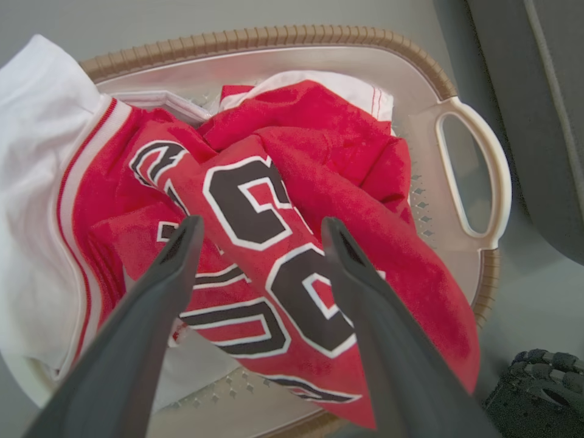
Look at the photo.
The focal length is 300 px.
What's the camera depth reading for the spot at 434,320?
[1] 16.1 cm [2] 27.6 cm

1

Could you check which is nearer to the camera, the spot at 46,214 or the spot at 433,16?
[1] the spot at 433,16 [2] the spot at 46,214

2

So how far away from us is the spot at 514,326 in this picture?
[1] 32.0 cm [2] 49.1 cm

2

